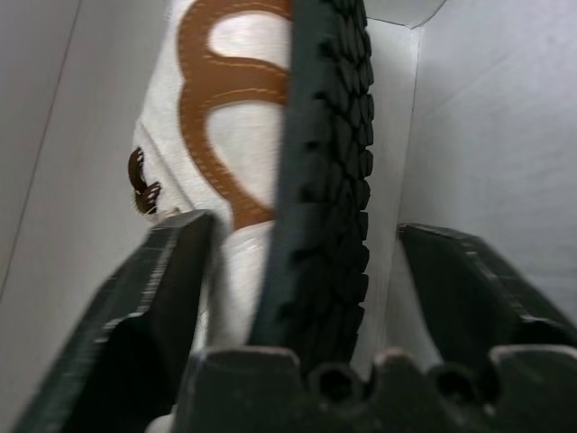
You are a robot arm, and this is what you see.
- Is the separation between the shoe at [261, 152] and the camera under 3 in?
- No.
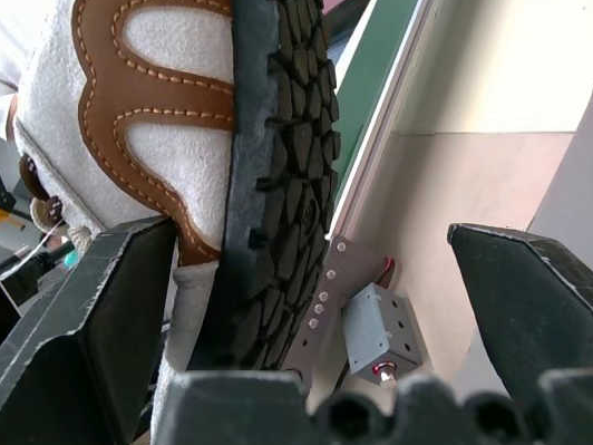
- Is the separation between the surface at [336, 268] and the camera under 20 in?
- Yes.
